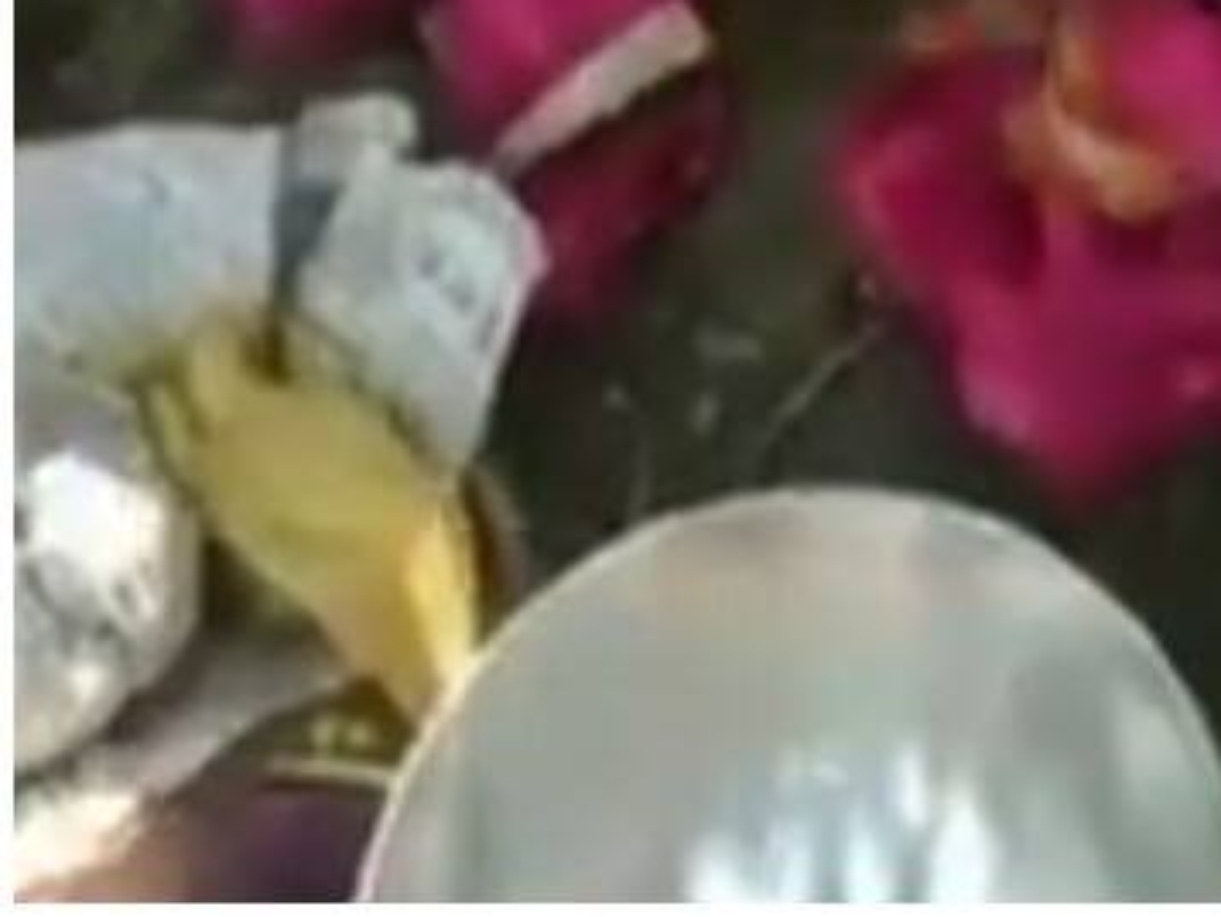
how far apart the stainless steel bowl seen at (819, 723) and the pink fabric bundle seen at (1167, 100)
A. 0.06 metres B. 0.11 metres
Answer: B. 0.11 metres
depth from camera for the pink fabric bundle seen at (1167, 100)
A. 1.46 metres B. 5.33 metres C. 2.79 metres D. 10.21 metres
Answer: A. 1.46 metres
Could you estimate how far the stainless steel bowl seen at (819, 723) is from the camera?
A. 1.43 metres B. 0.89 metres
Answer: A. 1.43 metres
